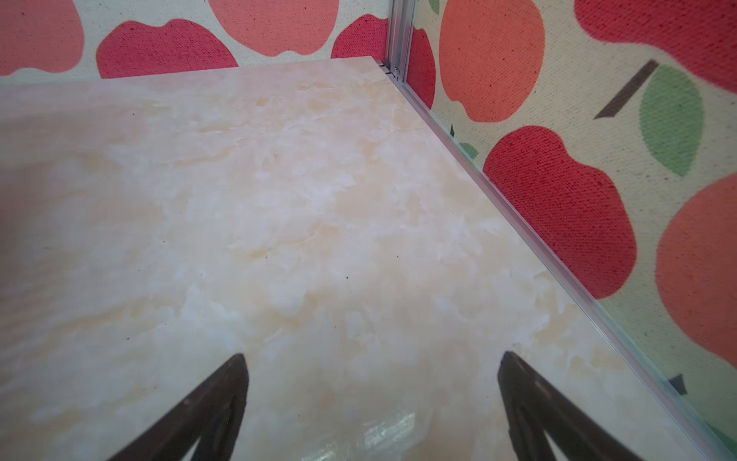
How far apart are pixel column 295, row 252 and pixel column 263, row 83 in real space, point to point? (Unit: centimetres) Around 27.4 cm.
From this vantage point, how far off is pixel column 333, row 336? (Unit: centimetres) Approximately 16.6 cm.
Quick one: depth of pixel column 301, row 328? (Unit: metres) Roughly 0.167 m from the viewpoint.
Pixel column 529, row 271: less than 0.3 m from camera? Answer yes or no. yes
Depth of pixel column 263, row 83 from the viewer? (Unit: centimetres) Roughly 36.2 cm.
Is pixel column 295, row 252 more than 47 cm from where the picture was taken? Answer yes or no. no
